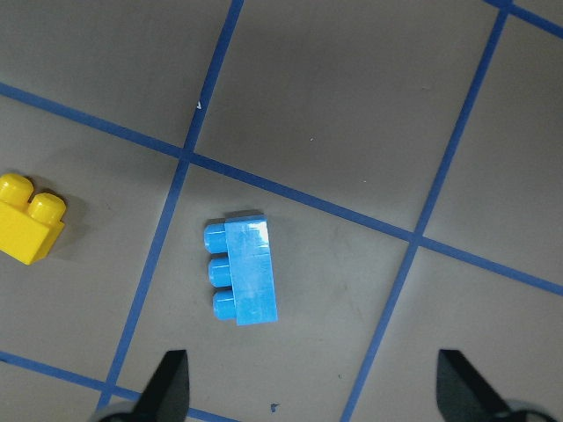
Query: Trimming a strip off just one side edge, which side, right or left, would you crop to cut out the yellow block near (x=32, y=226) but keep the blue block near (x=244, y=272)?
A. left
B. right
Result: A.
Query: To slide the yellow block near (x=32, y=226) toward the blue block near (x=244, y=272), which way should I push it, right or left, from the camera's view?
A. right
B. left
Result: A.
